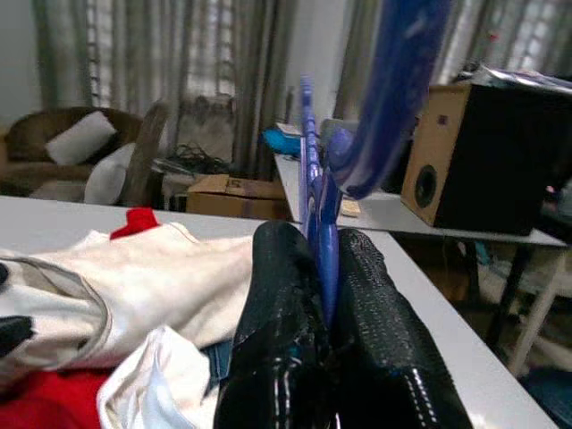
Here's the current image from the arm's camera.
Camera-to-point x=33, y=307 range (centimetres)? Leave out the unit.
25.1
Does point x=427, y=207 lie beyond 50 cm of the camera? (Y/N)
Y
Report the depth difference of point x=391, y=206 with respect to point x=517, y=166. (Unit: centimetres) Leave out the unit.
19.6
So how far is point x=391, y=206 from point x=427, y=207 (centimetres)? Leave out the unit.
12.8
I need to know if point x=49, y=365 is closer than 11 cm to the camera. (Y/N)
N
